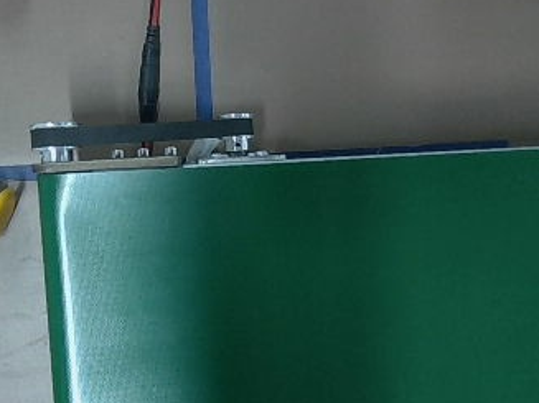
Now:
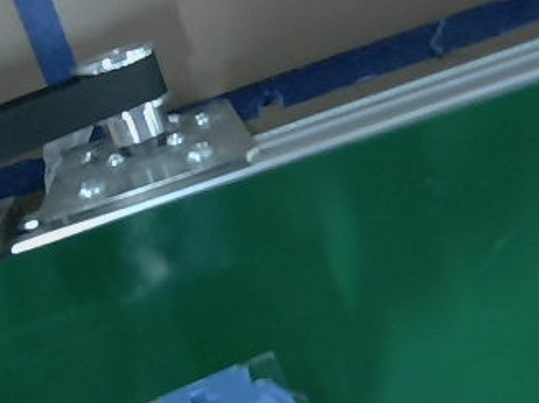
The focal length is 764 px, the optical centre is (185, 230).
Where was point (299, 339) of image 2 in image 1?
[282, 234]
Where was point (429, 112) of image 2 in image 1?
[352, 156]
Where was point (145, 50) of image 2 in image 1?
[250, 115]
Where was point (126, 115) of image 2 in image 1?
[234, 138]
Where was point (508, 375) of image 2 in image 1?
[364, 277]
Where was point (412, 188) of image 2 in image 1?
[340, 184]
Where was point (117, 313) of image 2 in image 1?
[215, 202]
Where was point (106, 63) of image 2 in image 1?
[233, 115]
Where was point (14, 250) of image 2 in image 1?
[185, 165]
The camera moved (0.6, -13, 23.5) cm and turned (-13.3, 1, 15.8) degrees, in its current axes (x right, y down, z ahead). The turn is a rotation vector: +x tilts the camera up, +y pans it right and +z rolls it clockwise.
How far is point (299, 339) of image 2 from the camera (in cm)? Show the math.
Same point in image 1: (282, 234)
Lens distortion: small
Without the rotation = (282, 234) rotated by (13.3, -1, -15.8) degrees = (244, 30)
Disparity in y = 30 - 339 = -309 px
Pixels from centre = 30 - 230 = -200 px
Depth = (focal length * move down - pixels from centre * move ahead) / disparity = (764 * (-13) - (-200) * 23.5) / (-309) = (-9932 - (-4700)) / (-309) = -5232 / (-309) = 16.9 cm
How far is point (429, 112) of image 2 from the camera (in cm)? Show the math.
Same point in image 1: (352, 156)
Lens distortion: small
Without the rotation = (352, 156) rotated by (13.3, -1, -15.8) degrees = (294, -72)
Disparity in y = -72 - 112 = -184 px
Pixels from centre = -72 - 230 = -302 px
Depth = (focal length * move down - pixels from centre * move ahead) / disparity = (764 * (-13) - (-302) * 23.5) / (-184) = (-9932 - (-7097)) / (-184) = -2835 / (-184) = 15.4 cm
